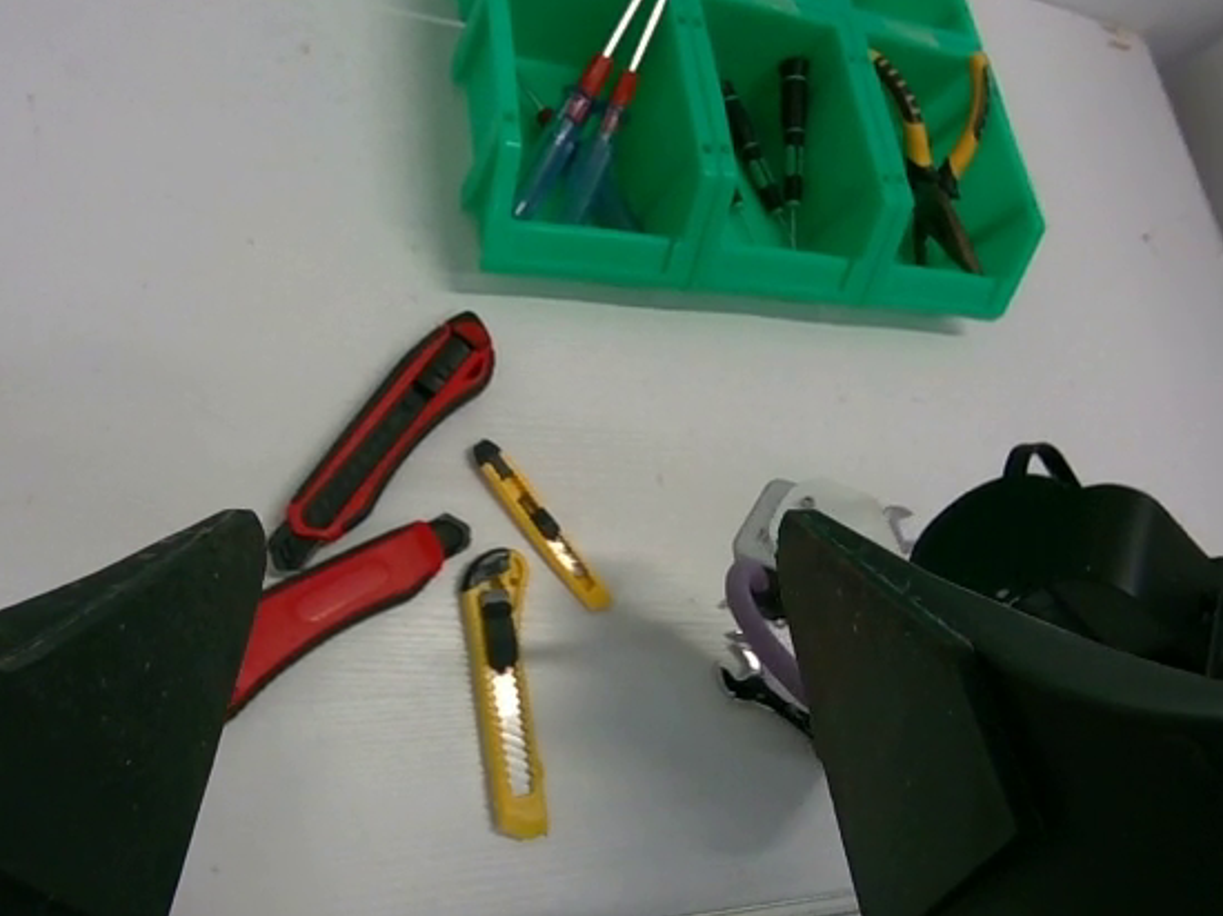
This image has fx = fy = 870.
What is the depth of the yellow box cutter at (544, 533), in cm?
42.6
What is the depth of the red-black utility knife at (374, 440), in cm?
40.7
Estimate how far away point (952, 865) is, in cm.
8.7
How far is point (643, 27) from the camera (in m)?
0.499
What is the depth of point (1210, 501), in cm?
62.6
